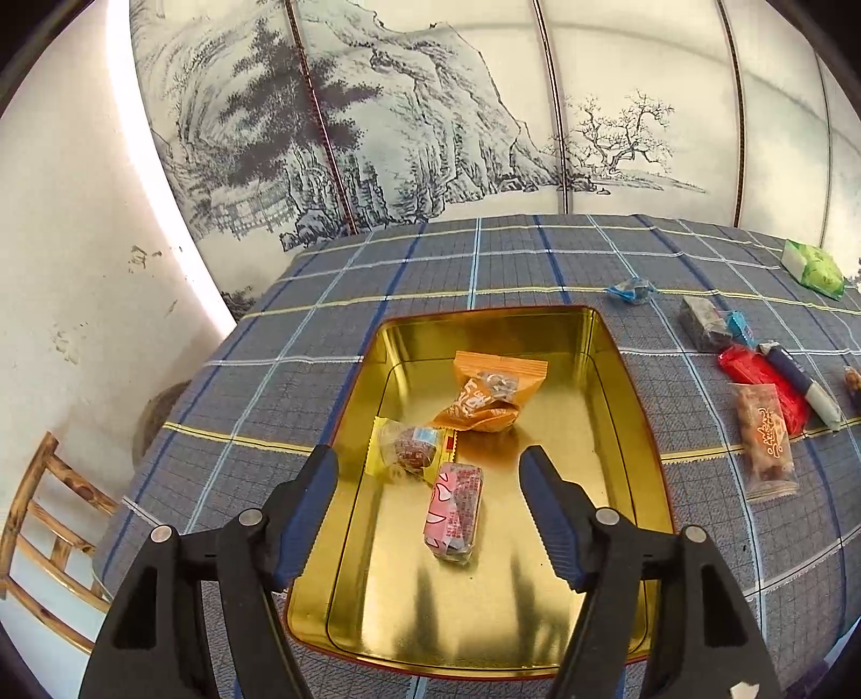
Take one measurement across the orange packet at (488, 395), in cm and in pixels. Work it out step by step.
Real size ≈ 5.2 cm
Edges: (484, 431), (494, 355)
Size in pixels = √((494 − 484)² + (431 − 355)²) = 77 px
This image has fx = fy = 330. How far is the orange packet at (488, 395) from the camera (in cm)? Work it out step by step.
Depth = focal length × real size ÷ size in pixels = 330 × 5.2 ÷ 77 = 22.3 cm
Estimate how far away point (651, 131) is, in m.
0.46
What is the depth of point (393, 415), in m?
0.25
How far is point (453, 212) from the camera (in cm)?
68.3
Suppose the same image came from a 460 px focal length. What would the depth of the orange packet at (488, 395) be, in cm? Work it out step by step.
Depth = focal length × real size ÷ size in pixels = 460 × 5.2 ÷ 77 = 31.1 cm
